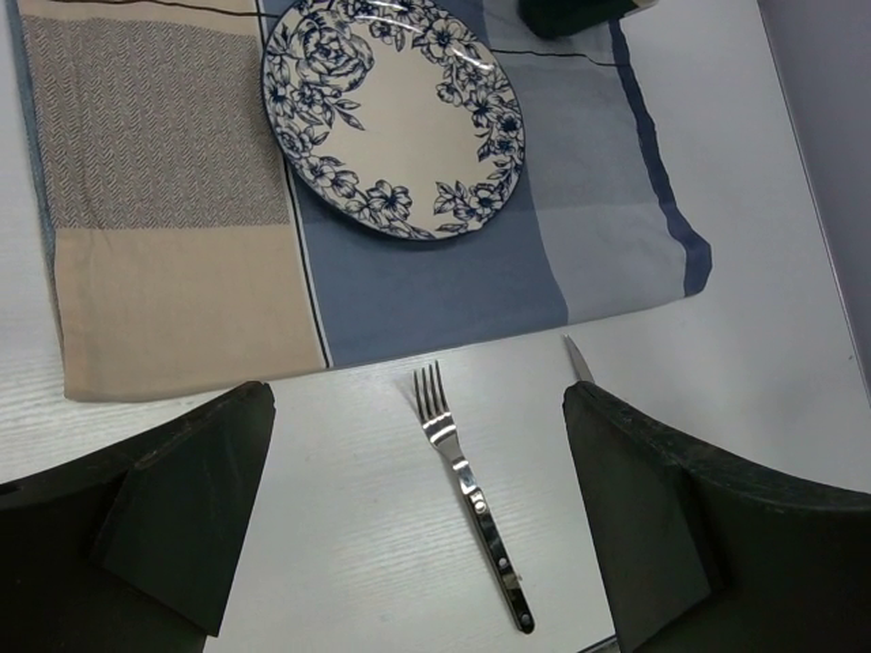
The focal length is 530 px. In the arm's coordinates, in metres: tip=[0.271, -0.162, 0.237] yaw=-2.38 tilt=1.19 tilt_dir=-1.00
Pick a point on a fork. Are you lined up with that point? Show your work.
Fork: at (437, 421)
Where the gripper would land if lowered vertically: (288, 440)
Offset right in the picture ~ 0.106 m
Offset up in the picture ~ 0.016 m
Picture right, in the arm's axes = (cos(yaw), sin(yaw)) = (cos(-2.38), sin(-2.38)) = (-0.724, -0.690)
Picture up, in the arm's axes = (-sin(yaw), cos(yaw)) = (0.690, -0.724)
Move = offset right * picture right + offset up * picture up = 0.106 * (-0.724, -0.690) + 0.016 * (0.690, -0.724) = (-0.066, -0.085) m
Target = tip + move = (0.271, -0.162) + (-0.066, -0.085) = (0.205, -0.247) m
Distance to move = sqrt((-0.066)**2 + (-0.085)**2) = 0.108 m
Lined up (within 0.02 m)? 0.108 >= 0.02, so no
